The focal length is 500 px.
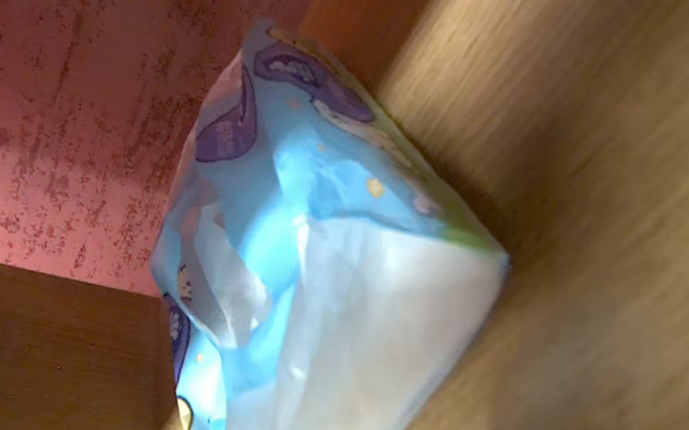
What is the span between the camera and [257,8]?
32.8 centimetres

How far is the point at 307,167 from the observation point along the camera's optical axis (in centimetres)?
10.8

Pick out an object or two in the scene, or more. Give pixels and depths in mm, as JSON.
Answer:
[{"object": "light blue pack", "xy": [309, 273], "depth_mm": 99}]

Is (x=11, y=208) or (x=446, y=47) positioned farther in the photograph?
(x=11, y=208)

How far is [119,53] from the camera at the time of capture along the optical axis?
12.40 inches

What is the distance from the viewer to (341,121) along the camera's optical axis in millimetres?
123

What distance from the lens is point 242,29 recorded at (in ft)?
1.091

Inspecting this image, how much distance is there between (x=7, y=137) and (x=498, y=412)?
0.353 metres

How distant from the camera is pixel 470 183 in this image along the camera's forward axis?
0.134 metres

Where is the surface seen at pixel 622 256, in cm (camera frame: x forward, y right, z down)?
(10.0, 4.9, 0.7)

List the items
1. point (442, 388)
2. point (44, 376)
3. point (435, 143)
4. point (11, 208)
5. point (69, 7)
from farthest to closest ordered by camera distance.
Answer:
point (11, 208) → point (69, 7) → point (44, 376) → point (435, 143) → point (442, 388)

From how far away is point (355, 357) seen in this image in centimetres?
10.5

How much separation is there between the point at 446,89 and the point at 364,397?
84mm

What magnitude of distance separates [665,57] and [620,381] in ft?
0.183

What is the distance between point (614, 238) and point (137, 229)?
1.247ft

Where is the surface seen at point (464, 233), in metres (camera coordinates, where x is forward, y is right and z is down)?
(0.104, 0.023, 0.003)

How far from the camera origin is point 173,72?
1.102 feet

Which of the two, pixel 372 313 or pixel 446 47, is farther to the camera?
pixel 446 47
